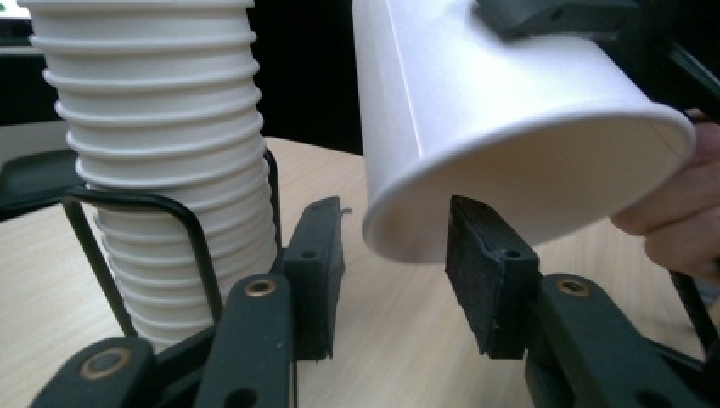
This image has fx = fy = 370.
* **d(point column 56, row 237, point column 644, row 41) (cm):** 46.7
* **3D distance between point column 483, row 232 and point column 172, row 334 (cm):** 17.6
* **point column 21, row 274 camera distance (cm):** 30.9
* **less depth (point column 56, row 237 vs point column 483, row 232):** point column 483, row 232
* **point column 618, row 255 range from camera (cm):** 34.4
* **point column 80, row 136 range from camera (cm):** 15.2
